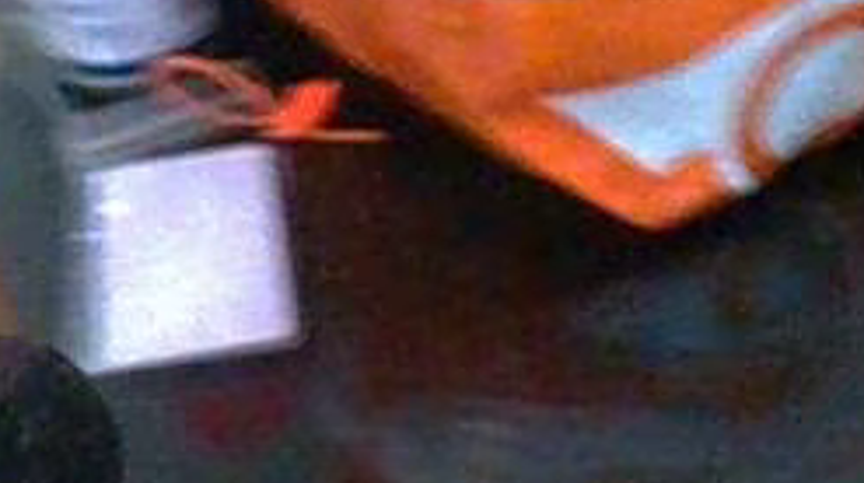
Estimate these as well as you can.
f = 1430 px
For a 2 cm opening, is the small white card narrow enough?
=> Nope.
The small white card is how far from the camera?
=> Approximately 39.5 cm.
